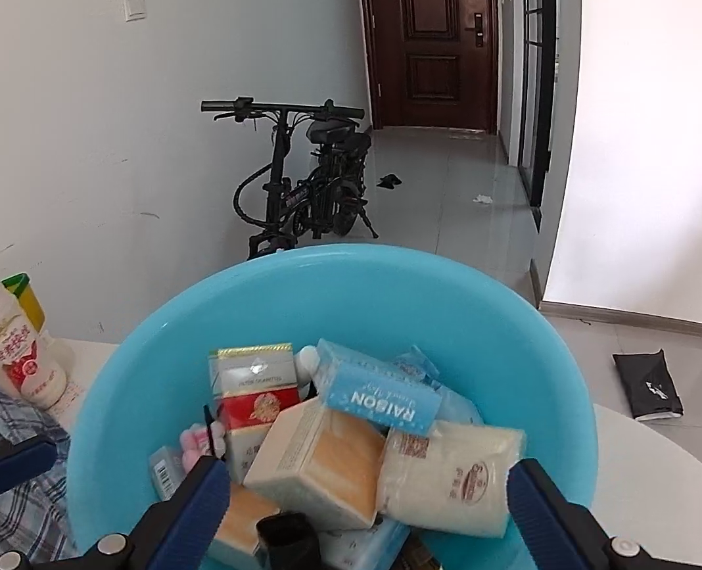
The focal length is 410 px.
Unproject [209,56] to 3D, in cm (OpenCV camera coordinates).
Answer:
(-53.6, -89.5, 130.8)

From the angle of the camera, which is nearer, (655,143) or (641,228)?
(655,143)

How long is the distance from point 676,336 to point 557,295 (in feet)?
1.93

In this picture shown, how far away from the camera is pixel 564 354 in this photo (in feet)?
0.68

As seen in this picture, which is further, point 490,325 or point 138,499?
point 490,325

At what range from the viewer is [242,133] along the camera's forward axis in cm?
163.4

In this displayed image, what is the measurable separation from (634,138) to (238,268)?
1.27 meters

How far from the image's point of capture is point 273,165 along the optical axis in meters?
1.22

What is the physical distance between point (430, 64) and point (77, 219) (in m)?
3.42

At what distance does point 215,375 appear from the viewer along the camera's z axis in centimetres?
24.6

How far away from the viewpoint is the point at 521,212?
2.20 m

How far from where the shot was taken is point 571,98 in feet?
3.41

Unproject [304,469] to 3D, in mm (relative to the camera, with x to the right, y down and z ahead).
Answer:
(-23, 88, 181)

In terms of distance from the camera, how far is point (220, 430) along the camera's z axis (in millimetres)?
234

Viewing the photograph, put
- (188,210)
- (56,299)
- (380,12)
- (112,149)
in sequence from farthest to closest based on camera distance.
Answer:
(380,12)
(188,210)
(112,149)
(56,299)

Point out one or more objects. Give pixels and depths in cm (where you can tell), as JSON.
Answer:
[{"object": "light blue RAISON pack", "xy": [377, 403], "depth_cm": 18.1}, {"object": "blue basin", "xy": [302, 302], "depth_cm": 32.3}, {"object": "red-capped yoghurt drink bottle", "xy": [12, 341]}, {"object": "small black box", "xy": [292, 548], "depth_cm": 17.6}, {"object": "white bench", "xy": [683, 505], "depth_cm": 20.8}, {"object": "white soft packet", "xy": [453, 479], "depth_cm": 18.4}]

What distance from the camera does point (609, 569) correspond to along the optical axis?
0.05 metres

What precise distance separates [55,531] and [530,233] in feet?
7.21
